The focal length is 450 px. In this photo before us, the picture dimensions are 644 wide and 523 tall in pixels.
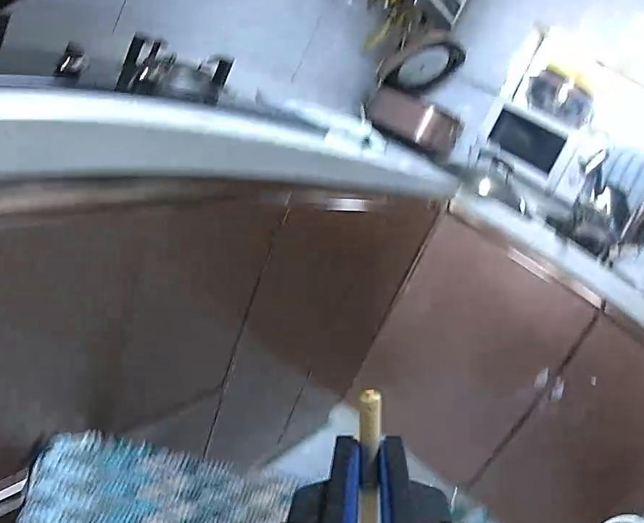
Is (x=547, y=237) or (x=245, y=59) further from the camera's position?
(x=245, y=59)

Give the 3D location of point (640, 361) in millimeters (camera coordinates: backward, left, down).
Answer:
(-818, -734, 207)

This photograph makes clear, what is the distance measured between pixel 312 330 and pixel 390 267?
0.866 ft

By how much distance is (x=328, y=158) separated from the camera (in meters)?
0.557

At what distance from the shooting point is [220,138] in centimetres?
40.0

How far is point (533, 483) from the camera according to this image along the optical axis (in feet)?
3.190

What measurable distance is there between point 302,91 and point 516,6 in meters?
0.920

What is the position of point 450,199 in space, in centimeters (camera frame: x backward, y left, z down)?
(-104.9, -30.9, -15.7)

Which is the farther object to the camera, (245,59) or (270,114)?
(245,59)

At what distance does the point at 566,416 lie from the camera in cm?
92.3

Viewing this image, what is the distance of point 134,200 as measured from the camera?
365 millimetres

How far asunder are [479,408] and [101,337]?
0.948m

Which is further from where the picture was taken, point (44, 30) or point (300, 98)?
point (300, 98)

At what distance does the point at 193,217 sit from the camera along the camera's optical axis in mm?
437

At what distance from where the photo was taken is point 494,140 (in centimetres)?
147.7

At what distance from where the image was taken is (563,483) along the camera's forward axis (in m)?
0.926

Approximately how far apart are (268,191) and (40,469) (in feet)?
1.322

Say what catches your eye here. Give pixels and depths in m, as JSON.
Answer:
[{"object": "blue-patterned mat", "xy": [115, 518], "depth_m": 0.352}]
